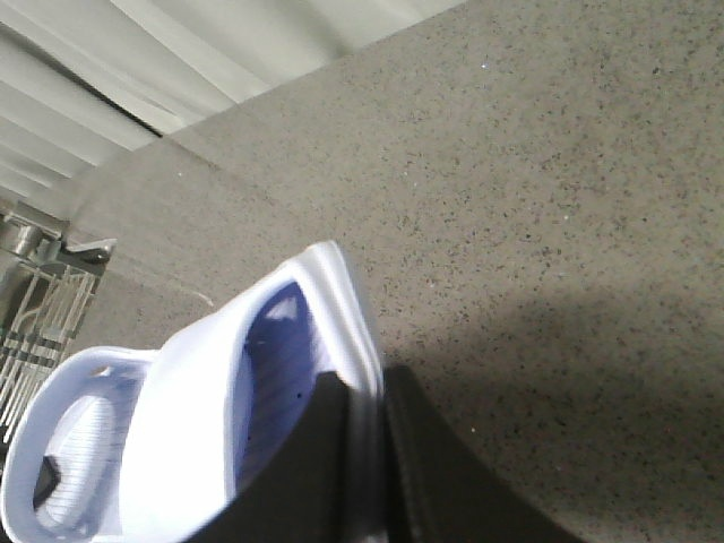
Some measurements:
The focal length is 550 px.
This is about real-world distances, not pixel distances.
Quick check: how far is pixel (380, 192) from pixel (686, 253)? 23.9 cm
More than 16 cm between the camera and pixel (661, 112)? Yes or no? Yes
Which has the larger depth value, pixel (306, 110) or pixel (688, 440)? Pixel (306, 110)
